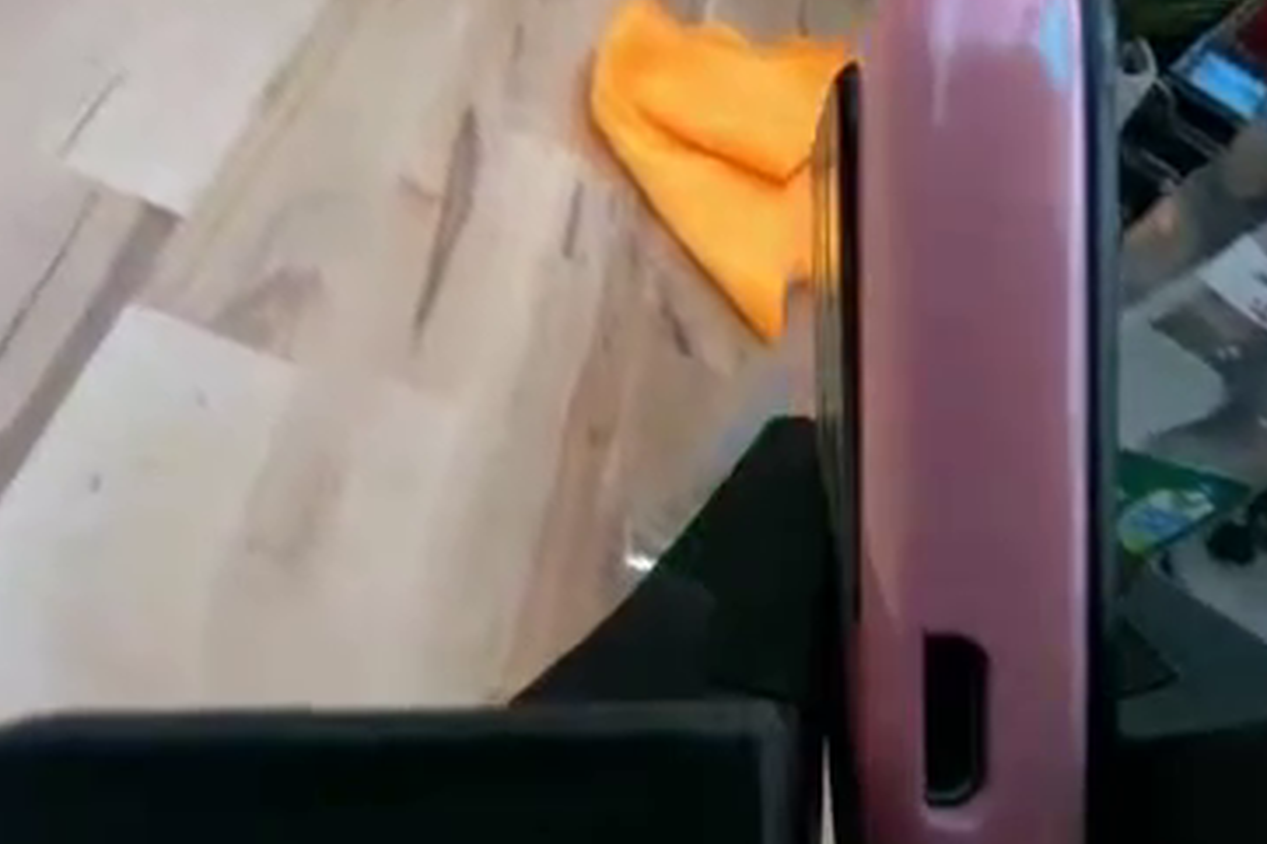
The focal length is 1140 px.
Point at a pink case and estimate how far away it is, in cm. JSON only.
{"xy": [974, 180], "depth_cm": 6.2}
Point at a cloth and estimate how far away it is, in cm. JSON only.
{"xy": [708, 96], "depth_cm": 43.4}
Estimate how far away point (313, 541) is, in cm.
27.6
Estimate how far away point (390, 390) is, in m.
0.311
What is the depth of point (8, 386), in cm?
25.8
